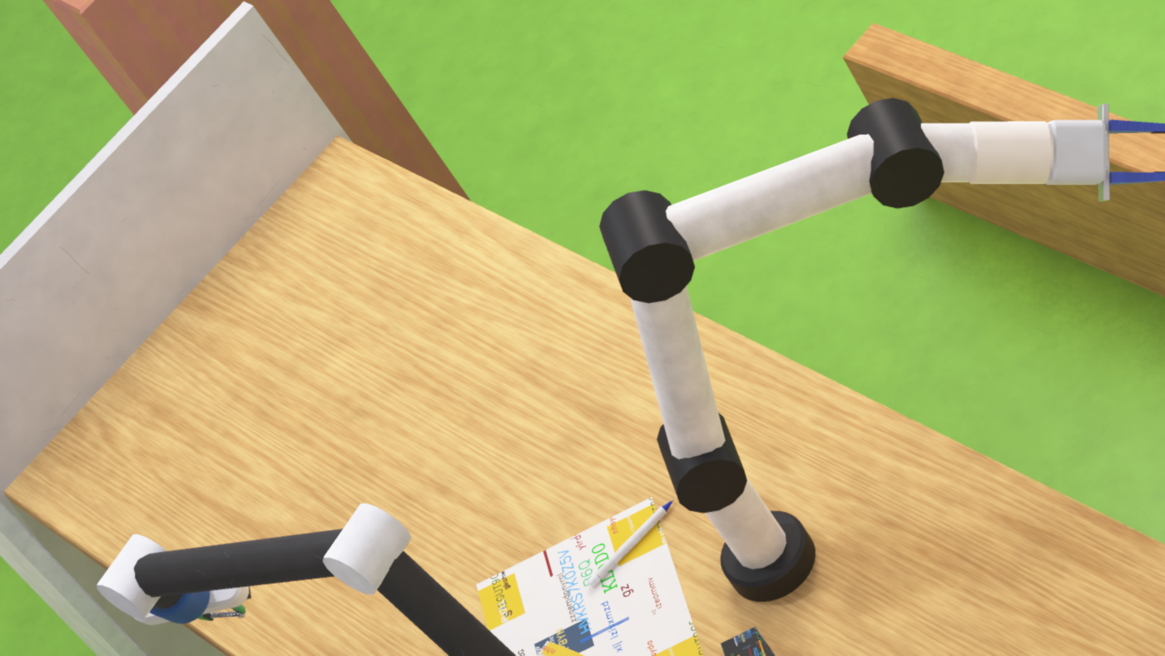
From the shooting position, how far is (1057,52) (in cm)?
502.2

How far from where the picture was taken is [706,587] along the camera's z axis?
11.043 ft

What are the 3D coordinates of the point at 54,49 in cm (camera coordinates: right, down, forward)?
(-100.8, -53.1, 621.4)

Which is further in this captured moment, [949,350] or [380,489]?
[949,350]

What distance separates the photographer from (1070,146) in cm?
306.2

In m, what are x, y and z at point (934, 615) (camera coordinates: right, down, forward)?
(0.347, 0.284, 3.214)

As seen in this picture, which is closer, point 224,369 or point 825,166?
point 825,166

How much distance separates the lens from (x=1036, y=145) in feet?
10.025

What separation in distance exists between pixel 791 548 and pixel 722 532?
0.264 ft

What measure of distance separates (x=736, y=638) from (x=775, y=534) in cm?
23.1

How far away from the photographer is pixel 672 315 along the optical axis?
304.5cm

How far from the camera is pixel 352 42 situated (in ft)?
14.383

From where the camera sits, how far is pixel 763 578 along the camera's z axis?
329.3 cm

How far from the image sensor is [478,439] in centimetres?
364.9

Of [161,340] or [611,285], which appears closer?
[611,285]

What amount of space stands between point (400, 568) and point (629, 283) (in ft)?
1.099

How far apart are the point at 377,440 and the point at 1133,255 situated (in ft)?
4.408

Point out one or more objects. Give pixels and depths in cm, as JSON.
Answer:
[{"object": "pen", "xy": [629, 544], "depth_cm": 343.8}]
